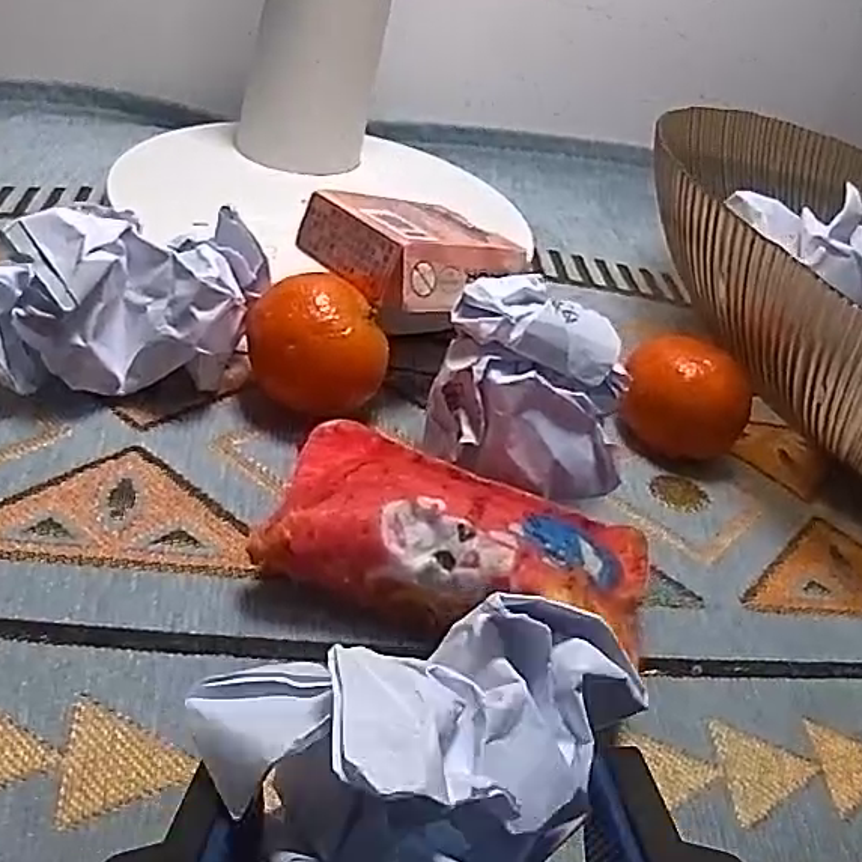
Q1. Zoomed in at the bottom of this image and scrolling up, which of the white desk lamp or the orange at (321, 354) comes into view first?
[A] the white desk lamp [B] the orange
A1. [B]

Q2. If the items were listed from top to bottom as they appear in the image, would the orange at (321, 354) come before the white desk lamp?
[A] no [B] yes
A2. [A]

